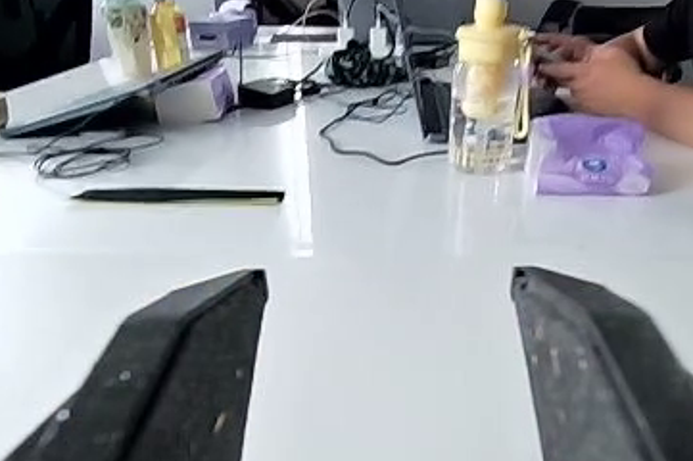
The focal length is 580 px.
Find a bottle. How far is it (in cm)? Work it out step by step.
Position in the image: (490, 72)
Edges: (456, 69), (525, 72)
Size in the image = sqrt((525 - 456)**2 + (72 - 69)**2) = 69 px
Real size ~ 7.6 cm
Distance = focal length * real size / size in the image = 580 * 7.6 / 69 = 63.9 cm
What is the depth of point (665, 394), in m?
0.062
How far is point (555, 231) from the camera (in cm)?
54.2
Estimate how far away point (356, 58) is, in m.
1.059
